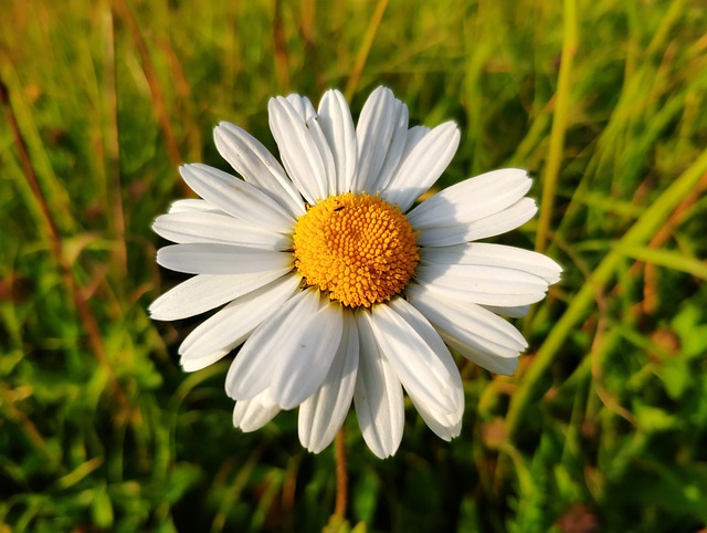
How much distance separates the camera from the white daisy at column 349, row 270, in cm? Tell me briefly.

8.4 centimeters from the camera.

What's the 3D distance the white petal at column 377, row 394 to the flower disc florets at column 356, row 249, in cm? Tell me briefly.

My estimate is 1.7 centimeters.

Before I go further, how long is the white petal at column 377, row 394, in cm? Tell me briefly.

1.7 centimeters or so.

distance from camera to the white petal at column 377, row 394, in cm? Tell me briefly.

8.1 centimeters, roughly.

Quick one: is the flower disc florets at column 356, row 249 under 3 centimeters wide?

Yes

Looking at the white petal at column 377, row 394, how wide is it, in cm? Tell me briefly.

Around 0.6 centimeters, I'd say.

